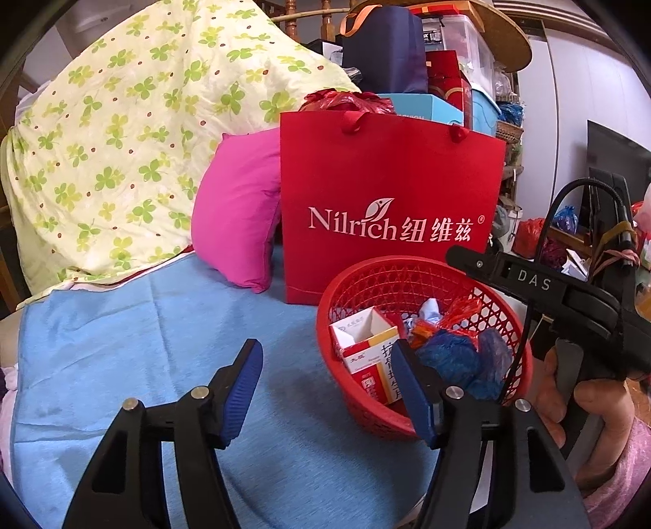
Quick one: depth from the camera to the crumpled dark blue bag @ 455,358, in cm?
18.8 cm

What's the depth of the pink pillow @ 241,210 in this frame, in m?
0.462 m

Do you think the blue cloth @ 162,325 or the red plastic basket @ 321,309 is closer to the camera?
the red plastic basket

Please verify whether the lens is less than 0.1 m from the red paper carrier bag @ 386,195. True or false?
false

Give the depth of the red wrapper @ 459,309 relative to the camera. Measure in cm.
29.0 cm

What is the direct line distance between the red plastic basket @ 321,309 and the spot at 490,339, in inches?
6.6 in

